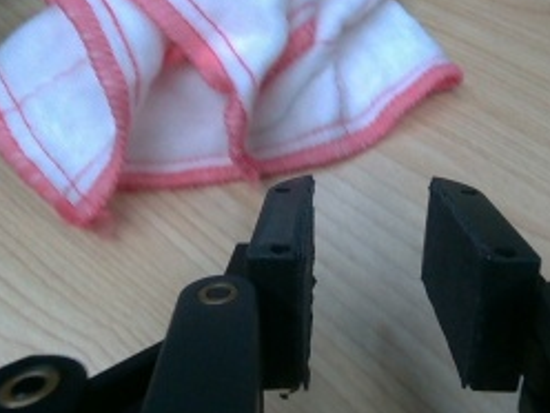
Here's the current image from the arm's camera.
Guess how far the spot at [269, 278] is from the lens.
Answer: about 0.075 meters
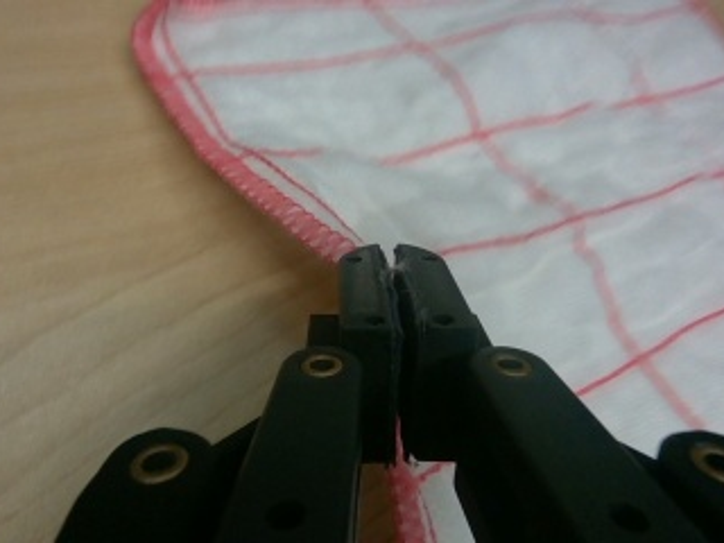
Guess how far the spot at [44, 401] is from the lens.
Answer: about 0.100 meters
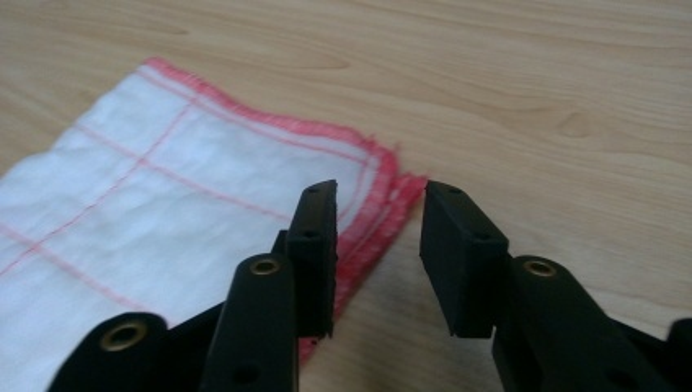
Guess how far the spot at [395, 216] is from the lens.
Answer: about 0.132 meters
